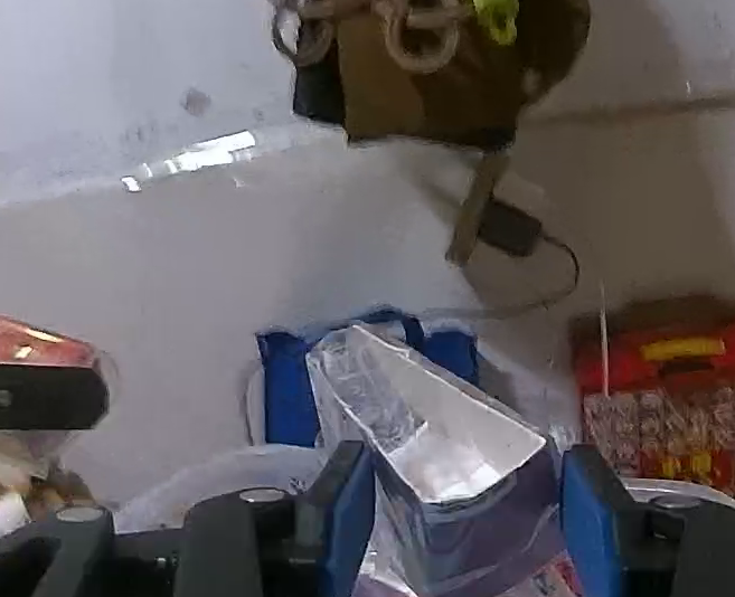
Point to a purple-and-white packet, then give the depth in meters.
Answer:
(467, 504), 0.129 meters

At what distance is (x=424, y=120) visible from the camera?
747 millimetres

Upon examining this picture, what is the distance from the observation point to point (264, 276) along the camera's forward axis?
1.022 metres

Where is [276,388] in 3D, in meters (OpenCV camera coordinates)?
(-0.105, 0.103, 0.948)

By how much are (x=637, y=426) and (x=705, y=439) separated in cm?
9.4

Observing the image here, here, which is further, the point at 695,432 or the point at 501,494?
the point at 695,432

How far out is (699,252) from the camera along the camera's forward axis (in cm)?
95.7

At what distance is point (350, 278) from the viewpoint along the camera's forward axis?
3.320 feet

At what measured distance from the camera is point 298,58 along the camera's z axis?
766mm

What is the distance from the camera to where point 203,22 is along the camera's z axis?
0.957 metres

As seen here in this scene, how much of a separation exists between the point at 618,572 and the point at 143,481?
3.623ft

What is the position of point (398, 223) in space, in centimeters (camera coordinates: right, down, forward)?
(3.7, -9.0, 98.9)

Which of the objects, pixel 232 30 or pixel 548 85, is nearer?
pixel 548 85

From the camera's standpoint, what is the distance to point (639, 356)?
3.175 ft

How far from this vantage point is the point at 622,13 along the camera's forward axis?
35.48 inches

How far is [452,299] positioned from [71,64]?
56.7cm

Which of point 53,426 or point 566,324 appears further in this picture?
point 566,324

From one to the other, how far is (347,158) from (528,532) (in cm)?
87.1
